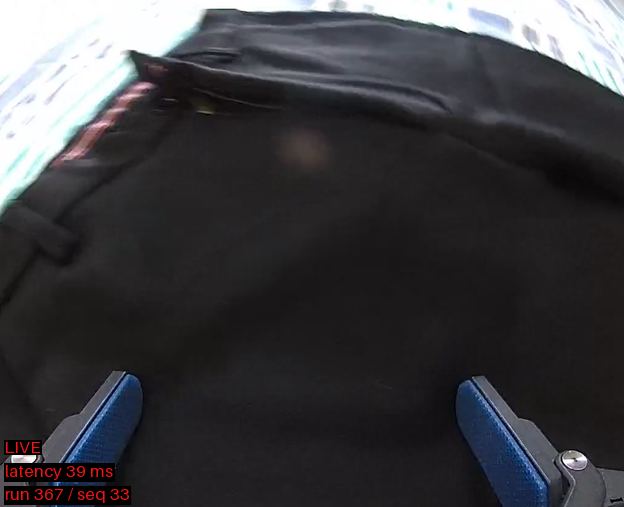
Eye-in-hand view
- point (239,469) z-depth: 9.3cm
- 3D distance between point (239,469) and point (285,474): 1.3cm
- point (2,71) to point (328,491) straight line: 47.5cm
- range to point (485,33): 29.7cm
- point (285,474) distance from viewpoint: 9.3cm
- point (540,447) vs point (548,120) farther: Point (548,120)
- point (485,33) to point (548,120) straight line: 16.1cm
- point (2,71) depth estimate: 27.5cm
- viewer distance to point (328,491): 8.9cm
